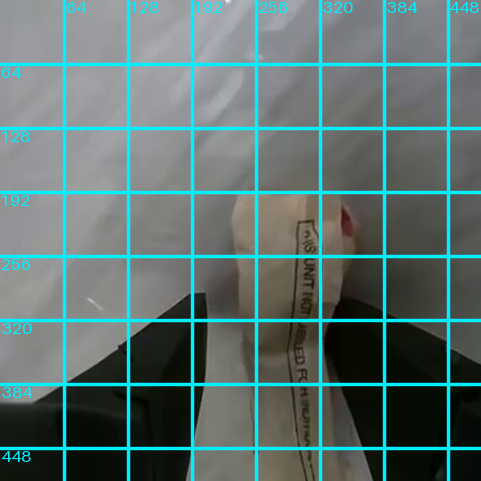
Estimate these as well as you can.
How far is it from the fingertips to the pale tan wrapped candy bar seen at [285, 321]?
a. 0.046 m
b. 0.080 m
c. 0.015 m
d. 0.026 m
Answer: c
